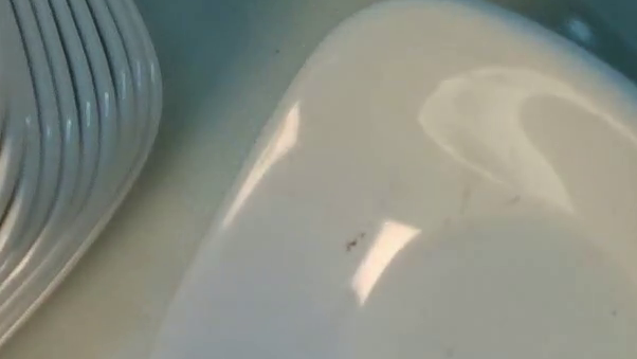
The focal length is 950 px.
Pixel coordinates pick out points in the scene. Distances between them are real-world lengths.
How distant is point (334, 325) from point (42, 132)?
10.2 cm

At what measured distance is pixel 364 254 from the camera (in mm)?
176

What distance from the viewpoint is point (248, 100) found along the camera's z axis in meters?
0.304

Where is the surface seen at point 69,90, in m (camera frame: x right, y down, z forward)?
(-0.065, -0.023, 0.253)

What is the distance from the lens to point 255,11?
30.5 centimetres

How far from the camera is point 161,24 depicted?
31.8cm

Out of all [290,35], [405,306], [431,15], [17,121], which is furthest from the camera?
[290,35]

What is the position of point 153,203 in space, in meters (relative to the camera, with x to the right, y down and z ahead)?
(-0.053, 0.008, 0.314)

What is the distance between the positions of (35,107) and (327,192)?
0.097 metres

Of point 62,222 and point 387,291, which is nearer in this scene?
point 387,291

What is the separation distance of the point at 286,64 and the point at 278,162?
0.403ft

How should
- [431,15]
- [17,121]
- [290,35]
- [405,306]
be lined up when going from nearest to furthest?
[431,15] → [405,306] → [17,121] → [290,35]

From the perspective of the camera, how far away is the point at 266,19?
0.996ft

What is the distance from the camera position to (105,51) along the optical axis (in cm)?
27.5

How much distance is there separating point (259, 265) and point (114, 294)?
0.469ft

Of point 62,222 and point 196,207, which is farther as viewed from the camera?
point 196,207

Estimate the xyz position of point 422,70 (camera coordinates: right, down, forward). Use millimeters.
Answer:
(17, -18, 152)

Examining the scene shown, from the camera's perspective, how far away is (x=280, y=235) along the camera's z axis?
18.4cm

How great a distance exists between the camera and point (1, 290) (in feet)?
0.824

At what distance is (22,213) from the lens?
238mm

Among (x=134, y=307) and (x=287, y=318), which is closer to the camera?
(x=287, y=318)
